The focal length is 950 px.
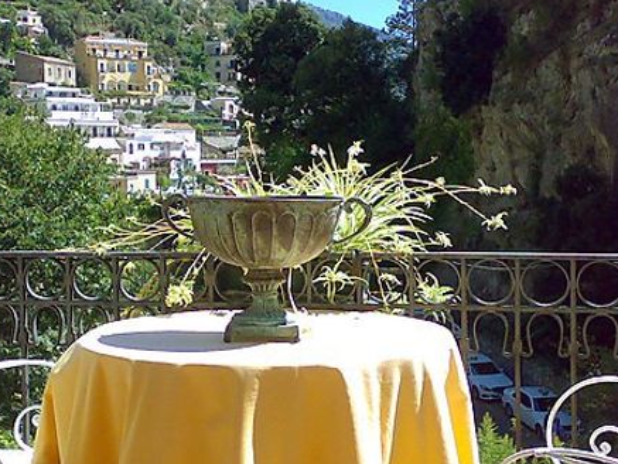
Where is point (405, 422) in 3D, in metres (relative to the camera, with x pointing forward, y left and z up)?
(1.71, -0.17, -0.34)

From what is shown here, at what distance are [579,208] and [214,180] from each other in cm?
1376

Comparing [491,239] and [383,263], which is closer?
[383,263]

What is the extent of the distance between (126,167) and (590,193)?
22.6 m

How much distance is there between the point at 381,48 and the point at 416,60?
4.29 ft

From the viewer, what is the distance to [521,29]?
1804 cm

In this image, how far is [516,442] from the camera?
2706 mm

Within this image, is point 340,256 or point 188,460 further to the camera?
point 340,256

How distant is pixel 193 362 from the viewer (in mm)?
1593

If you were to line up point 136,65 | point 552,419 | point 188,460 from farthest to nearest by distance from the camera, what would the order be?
point 136,65
point 552,419
point 188,460

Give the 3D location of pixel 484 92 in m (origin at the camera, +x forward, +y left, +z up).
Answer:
(19.26, -3.53, 2.81)

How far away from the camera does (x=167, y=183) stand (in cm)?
243

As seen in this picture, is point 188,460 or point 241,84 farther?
point 241,84

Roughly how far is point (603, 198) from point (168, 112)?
136 feet

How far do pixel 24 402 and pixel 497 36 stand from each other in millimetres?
17204

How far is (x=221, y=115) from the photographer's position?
5177 cm

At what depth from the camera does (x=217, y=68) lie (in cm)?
6056

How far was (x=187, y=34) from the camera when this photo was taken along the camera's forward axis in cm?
6393

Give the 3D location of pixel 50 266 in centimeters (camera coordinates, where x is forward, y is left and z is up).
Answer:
(1198, 330, -44)

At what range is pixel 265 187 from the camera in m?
2.72

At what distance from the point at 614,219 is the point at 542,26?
4.33 m

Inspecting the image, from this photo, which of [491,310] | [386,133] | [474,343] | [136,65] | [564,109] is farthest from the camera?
[136,65]

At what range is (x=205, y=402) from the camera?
157cm
